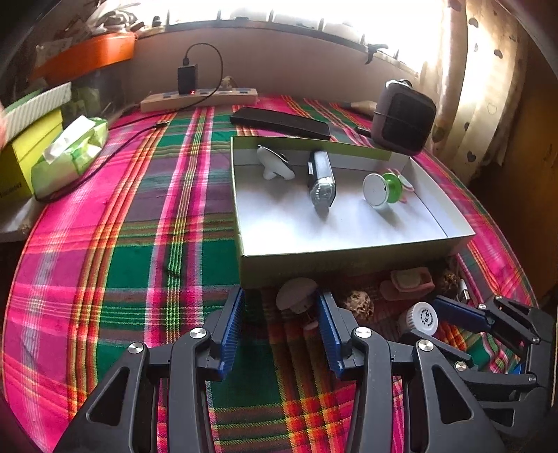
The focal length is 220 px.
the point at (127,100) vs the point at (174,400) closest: The point at (174,400)
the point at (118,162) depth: 8 in
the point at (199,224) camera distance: 6 in
